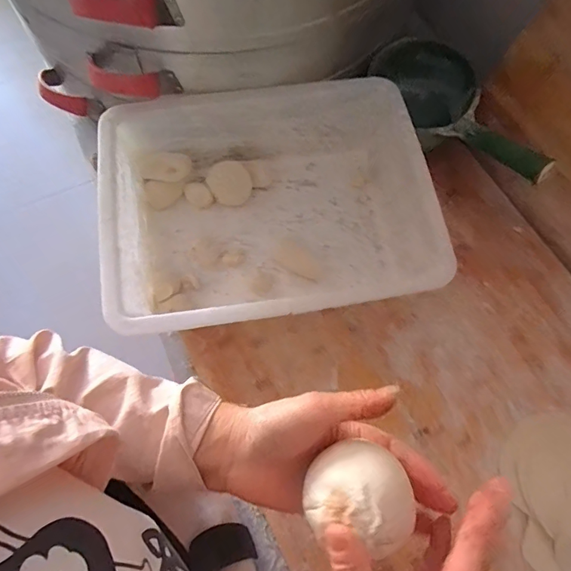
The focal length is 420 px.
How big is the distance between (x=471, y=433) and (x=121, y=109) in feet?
2.125

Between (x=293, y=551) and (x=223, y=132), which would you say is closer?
(x=293, y=551)

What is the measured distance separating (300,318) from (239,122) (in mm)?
304

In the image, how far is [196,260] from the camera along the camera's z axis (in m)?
0.621

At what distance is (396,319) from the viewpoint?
0.627 metres

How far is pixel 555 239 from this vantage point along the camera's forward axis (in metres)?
0.687

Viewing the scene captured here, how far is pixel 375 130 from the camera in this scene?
2.150 ft

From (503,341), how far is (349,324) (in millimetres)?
230

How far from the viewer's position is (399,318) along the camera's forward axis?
2.062 ft

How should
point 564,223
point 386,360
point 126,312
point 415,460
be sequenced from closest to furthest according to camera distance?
point 415,460 → point 126,312 → point 386,360 → point 564,223

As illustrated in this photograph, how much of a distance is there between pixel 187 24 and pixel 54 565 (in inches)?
20.48

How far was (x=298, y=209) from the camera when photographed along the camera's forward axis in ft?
2.185

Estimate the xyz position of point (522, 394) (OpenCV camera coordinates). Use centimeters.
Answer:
(33.2, 15.2, 58.7)

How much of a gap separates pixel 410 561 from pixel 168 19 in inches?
22.85

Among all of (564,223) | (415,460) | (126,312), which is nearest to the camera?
(415,460)

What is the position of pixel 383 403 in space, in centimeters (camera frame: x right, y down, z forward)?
(6.4, 7.7, 27.4)

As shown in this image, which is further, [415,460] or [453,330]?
[453,330]

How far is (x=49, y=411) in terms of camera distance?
8.53 inches

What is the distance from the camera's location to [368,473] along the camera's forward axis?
10.21 inches

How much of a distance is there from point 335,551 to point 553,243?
64.9 centimetres

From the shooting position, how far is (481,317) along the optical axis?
25.07 inches

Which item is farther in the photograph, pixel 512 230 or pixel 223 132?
pixel 512 230

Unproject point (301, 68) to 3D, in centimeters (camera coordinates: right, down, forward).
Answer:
(2.2, -30.0, 58.2)
